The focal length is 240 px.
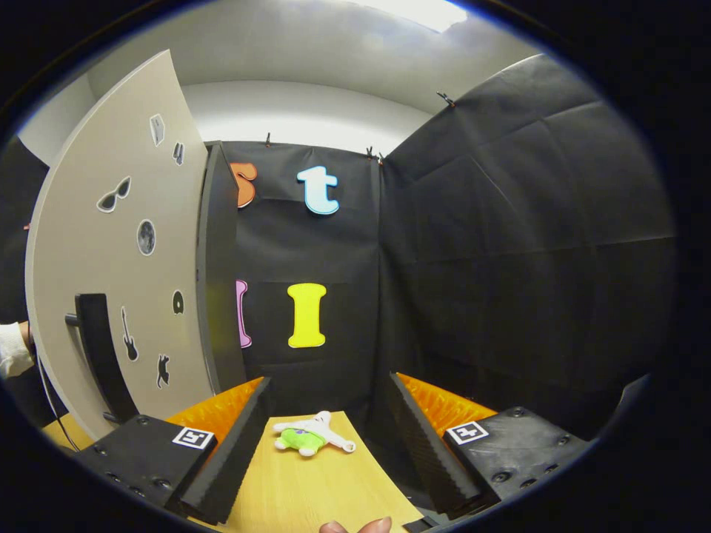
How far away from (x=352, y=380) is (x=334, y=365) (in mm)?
144

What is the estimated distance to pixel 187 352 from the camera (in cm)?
28.0

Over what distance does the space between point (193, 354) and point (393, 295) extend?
2.812 ft

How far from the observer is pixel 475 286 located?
2.058 feet

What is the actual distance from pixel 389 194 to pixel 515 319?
0.827 meters

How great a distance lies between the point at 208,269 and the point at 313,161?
0.840 metres

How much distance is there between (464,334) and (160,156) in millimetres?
841

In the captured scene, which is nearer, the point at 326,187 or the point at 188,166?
the point at 188,166

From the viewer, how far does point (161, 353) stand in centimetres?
20.0

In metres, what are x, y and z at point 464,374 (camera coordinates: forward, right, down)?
(0.622, 0.357, 0.378)

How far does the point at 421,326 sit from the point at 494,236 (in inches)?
18.41

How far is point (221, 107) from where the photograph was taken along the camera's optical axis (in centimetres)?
83.1

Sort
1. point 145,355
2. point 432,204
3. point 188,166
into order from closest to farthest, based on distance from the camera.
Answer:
point 145,355 < point 188,166 < point 432,204

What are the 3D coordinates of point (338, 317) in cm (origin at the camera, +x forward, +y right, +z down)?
(101.6, -7.0, 25.2)

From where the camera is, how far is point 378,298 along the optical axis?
1103 millimetres

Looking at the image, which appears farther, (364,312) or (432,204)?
(364,312)

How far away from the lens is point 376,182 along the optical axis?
114.5cm

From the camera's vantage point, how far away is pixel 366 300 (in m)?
1.078

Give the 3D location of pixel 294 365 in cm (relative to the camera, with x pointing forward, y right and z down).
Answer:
(91.4, -25.2, 48.3)

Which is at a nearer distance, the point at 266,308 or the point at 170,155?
the point at 170,155

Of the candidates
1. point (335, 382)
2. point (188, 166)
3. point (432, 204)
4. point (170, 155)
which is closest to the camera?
point (170, 155)

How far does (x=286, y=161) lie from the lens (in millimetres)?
944

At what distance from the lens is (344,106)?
1.186 metres
